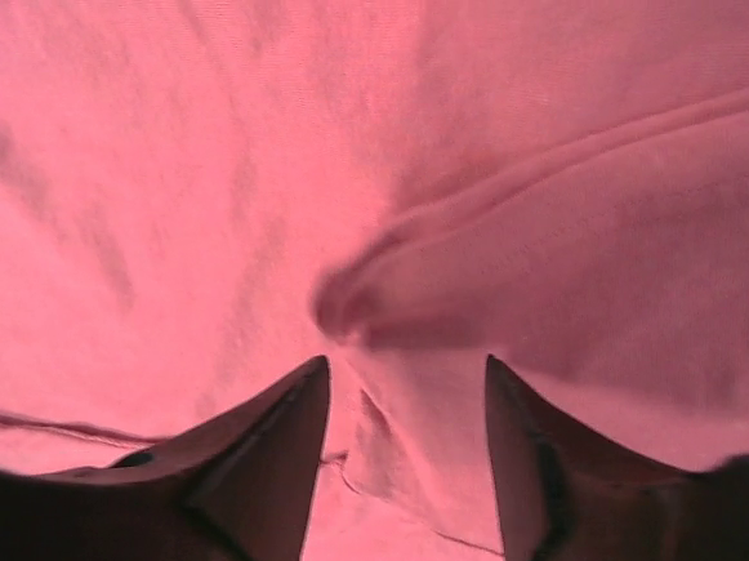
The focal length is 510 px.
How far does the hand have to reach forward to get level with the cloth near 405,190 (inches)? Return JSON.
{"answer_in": 1.6}

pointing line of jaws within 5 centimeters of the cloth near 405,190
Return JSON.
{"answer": true}

